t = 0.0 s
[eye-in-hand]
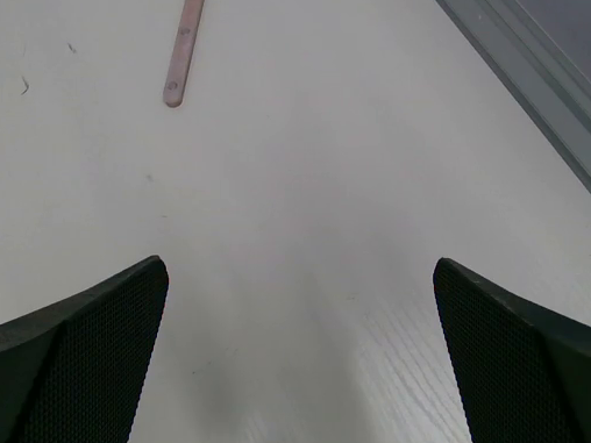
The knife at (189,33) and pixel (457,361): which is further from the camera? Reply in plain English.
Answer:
Of the knife at (189,33) and pixel (457,361), the one farther from the camera is the knife at (189,33).
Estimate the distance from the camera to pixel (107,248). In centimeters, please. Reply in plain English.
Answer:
Along the camera's viewing axis, pixel (107,248) is 26.9cm out.
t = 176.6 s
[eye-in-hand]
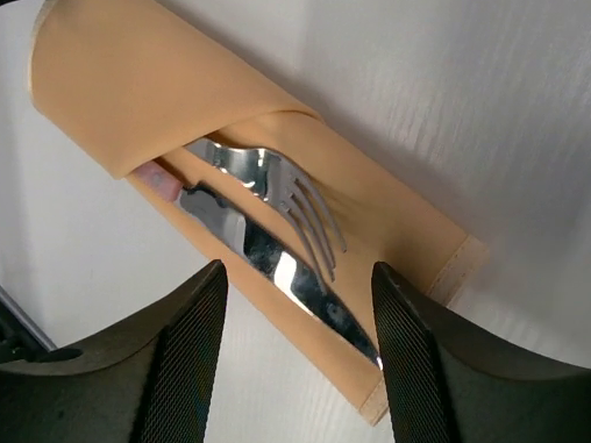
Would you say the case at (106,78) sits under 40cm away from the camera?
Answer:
yes
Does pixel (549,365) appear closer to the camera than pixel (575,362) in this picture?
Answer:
yes
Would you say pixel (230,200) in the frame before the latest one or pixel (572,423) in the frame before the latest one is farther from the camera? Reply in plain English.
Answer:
Comparing how far pixel (230,200) in the frame before the latest one and pixel (572,423) in the frame before the latest one are from the camera, the farther is pixel (230,200) in the frame before the latest one.
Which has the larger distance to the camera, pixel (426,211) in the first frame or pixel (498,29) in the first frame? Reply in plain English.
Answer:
Of the two, pixel (426,211) in the first frame and pixel (498,29) in the first frame, the farther is pixel (498,29) in the first frame.
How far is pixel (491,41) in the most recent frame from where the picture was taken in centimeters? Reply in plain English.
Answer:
Pixel (491,41) in the most recent frame is at a depth of 12.3cm.
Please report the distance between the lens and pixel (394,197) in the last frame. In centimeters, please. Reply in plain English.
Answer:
From the look of it, pixel (394,197) in the last frame is 14.3cm from the camera.
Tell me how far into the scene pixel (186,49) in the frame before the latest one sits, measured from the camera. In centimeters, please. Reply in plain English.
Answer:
Pixel (186,49) in the frame before the latest one sits 31.3cm from the camera.
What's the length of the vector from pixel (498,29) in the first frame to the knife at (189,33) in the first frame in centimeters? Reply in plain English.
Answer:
The straight-line distance between pixel (498,29) in the first frame and the knife at (189,33) in the first frame is 22.0cm.
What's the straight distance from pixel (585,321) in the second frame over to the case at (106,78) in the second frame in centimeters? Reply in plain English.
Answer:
Pixel (585,321) in the second frame and the case at (106,78) in the second frame are 21.5cm apart.
